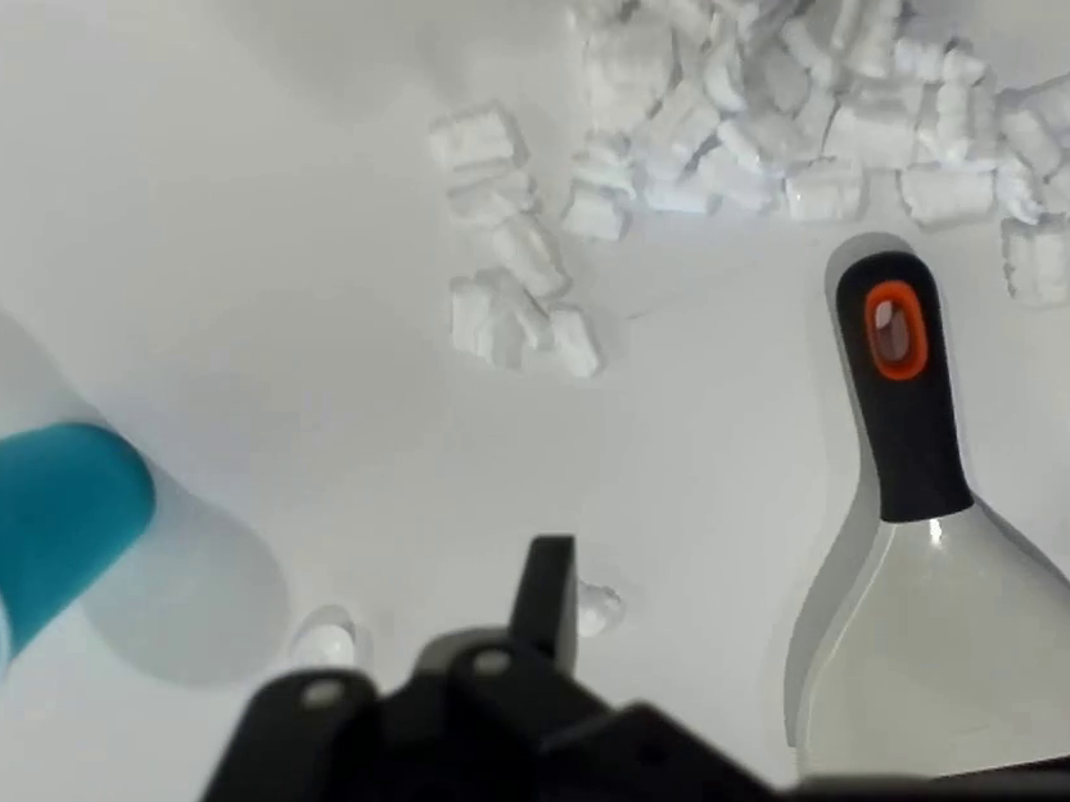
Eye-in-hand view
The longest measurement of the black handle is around 104mm.
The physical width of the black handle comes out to 35mm.
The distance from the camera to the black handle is 348mm.
